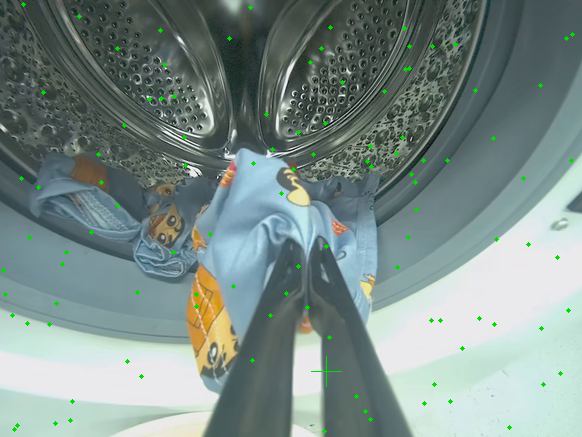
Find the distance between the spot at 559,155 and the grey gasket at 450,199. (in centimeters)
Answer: 5.6cm
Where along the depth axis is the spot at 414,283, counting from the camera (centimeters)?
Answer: 20.7cm
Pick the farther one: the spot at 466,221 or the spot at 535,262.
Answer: the spot at 535,262
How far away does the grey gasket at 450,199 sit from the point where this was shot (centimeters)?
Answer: 16.8cm
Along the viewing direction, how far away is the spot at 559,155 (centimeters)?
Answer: 12.9cm
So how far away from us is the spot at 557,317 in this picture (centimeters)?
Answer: 22.3cm
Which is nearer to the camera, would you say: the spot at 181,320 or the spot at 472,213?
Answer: the spot at 472,213
